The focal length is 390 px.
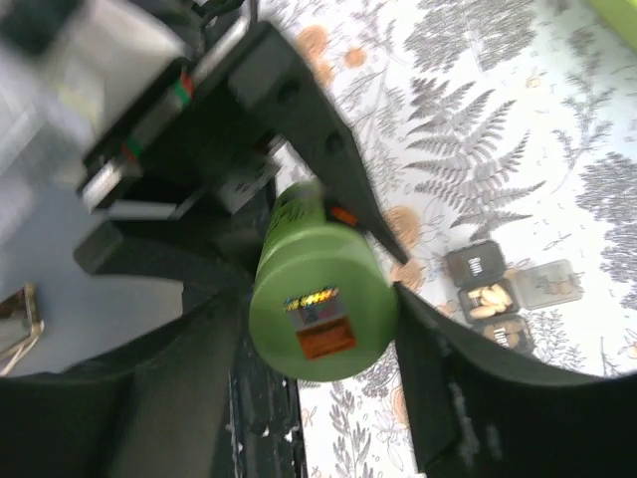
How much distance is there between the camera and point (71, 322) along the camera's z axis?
50.5 centimetres

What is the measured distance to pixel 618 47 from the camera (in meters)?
0.289

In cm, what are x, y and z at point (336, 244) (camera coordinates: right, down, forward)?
(0.6, 0.0, 12.9)

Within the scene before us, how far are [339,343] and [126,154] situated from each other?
91 millimetres

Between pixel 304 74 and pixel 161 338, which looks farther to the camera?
pixel 304 74

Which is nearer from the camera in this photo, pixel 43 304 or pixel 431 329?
pixel 431 329

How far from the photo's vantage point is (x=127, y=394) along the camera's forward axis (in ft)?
0.209

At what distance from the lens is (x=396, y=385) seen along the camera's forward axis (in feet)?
1.076

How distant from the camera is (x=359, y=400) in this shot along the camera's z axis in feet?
1.112

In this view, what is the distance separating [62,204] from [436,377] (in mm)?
594

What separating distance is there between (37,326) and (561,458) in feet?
2.068

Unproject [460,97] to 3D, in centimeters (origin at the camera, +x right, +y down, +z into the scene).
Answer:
(12.1, -12.5, 33.3)

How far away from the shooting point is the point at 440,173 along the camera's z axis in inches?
13.09

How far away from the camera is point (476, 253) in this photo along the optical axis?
293 millimetres

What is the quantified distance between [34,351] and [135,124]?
55.7 cm

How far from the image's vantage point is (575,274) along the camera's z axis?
285mm

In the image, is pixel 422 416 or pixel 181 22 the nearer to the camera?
pixel 422 416

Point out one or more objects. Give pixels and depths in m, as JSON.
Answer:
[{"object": "cap", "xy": [321, 311], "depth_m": 0.126}]
